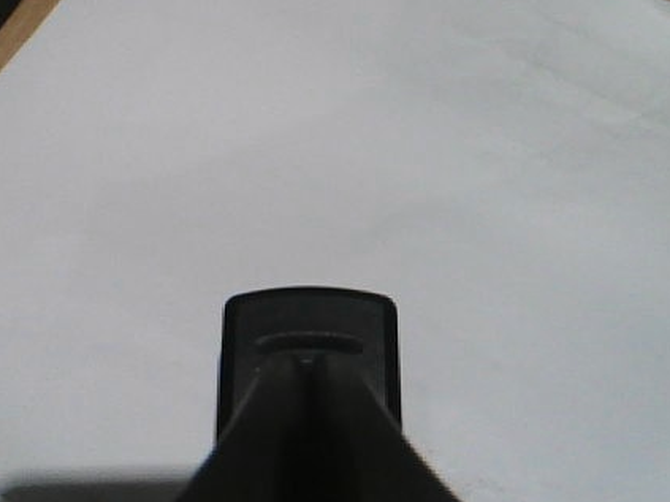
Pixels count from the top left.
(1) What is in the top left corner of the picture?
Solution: It is a small piece of a brown edge that looks like wood, with a dark area beyond it.
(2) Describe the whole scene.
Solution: A pale, slightly creased sheet-like surface fills most of the view. A dark object with a rounded rectangular end and a raised ridge sits in the lower middle, with blurry dark shapes in front of it along the bottom edge. A bit of brown edging shows in one corner.
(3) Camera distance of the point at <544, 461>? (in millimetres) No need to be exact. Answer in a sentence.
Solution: I'd say 196 millimetres.
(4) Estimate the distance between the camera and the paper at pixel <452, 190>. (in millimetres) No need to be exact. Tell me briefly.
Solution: 230 millimetres.
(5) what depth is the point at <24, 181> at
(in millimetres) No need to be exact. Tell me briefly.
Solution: Maybe 232 millimetres.
